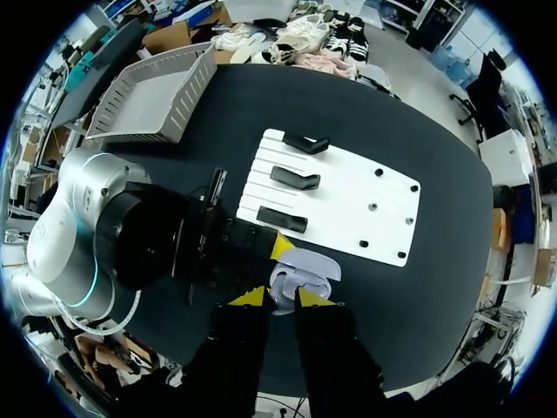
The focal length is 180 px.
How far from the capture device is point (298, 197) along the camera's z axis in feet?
0.900

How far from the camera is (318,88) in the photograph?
29.3 cm

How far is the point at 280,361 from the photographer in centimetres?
26.9

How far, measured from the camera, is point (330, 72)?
45.8 cm

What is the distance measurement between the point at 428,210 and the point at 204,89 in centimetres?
52.3

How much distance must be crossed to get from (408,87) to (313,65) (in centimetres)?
143.3

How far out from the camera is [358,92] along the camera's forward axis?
29.1 centimetres

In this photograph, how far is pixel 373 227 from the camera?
26.9 centimetres

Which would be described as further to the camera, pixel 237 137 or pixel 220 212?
pixel 237 137

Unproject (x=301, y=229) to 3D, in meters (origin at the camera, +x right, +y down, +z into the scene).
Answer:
(0.025, 0.014, 0.235)

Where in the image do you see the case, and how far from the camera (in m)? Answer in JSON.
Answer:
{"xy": [304, 273], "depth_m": 0.134}

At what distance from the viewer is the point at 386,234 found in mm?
268

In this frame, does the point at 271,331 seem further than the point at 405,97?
No

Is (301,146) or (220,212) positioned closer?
(220,212)

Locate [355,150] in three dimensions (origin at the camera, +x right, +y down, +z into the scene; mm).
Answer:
(126, -118, 284)

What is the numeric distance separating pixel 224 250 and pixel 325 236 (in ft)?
0.550

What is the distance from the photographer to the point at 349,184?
0.896 feet

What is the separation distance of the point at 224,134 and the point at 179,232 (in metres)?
0.222
